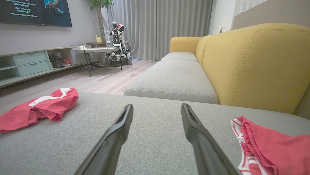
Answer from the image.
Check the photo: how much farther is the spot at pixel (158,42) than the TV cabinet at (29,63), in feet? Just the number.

6.6

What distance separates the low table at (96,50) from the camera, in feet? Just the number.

6.7

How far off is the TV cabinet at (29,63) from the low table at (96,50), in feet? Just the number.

3.1

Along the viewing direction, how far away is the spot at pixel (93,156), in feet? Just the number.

0.2

